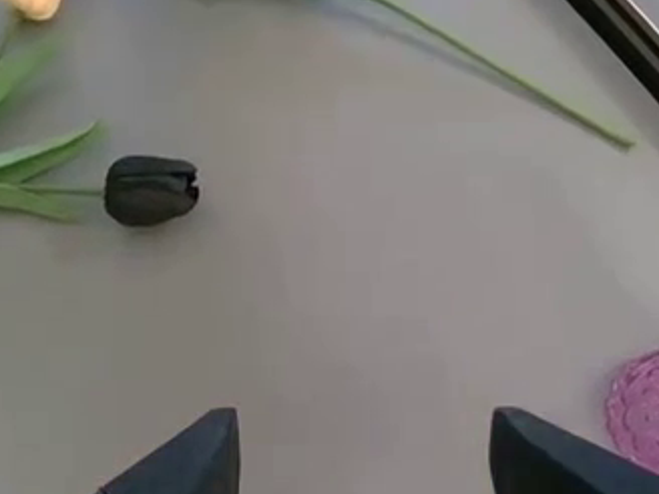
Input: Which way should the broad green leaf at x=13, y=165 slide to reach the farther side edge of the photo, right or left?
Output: right
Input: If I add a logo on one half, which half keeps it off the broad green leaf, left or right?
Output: right
